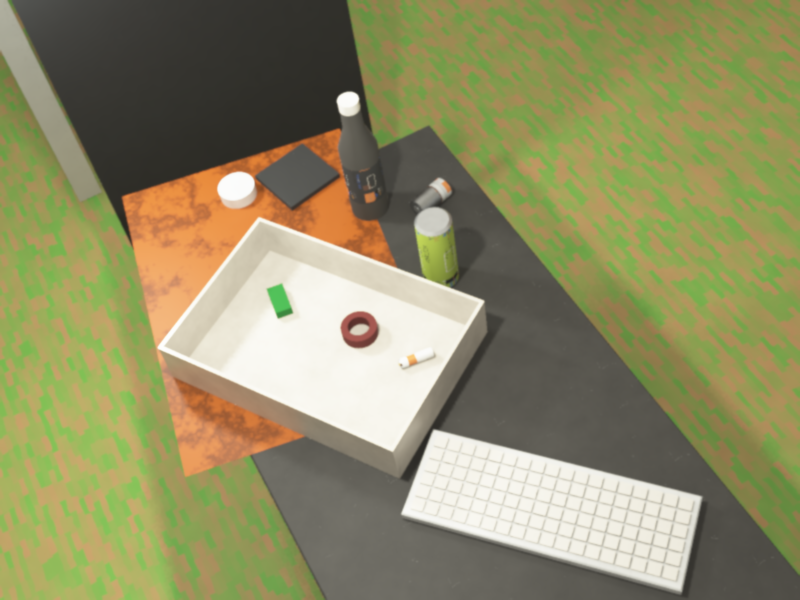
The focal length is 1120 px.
Distance of the battery at (416,358) from the lens?
Its depth is about 158cm.
I'm checking: pixel (230,353) further than 70cm from the camera?
Yes
So how far away from us is the keyboard at (555,510) in this picture?
I'd estimate 142cm.
Need depth of the can at (437,246) from the camera.
It's 158cm away.
How far into the scene is pixel (527,154), counting from the camera?
Its depth is about 271cm.
